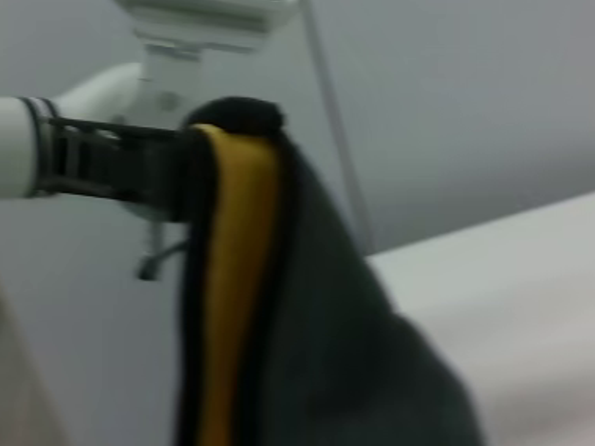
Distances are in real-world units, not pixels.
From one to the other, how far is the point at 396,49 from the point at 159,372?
38.8cm

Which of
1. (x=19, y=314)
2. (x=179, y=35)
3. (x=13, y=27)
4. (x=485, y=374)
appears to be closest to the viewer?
(x=179, y=35)

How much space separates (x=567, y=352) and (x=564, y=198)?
244 millimetres

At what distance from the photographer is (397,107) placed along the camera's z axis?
0.815 m

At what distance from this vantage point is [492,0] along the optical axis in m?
0.787

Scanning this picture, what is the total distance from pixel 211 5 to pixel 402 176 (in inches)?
16.25

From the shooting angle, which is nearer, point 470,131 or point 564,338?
point 564,338

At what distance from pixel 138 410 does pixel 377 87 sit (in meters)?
0.402

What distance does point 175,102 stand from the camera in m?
0.486

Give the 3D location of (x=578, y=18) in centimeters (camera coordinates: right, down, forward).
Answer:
(23.3, -17.1, 80.0)

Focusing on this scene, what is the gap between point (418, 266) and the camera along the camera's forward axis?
76.4cm

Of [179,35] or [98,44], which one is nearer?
[179,35]

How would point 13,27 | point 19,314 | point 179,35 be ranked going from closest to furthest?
point 179,35, point 13,27, point 19,314

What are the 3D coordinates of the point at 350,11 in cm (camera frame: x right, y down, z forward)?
(4.4, -17.4, 77.9)

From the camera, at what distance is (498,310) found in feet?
2.292

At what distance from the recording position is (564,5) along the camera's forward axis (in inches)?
31.29

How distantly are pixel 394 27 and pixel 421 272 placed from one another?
0.670 ft

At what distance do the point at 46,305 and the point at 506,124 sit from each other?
44.9 centimetres

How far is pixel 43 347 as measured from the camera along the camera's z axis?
0.911 m

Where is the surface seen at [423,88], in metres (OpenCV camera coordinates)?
(0.107, -0.114, 0.810)

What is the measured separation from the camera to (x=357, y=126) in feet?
2.689

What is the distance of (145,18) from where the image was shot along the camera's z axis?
0.458m
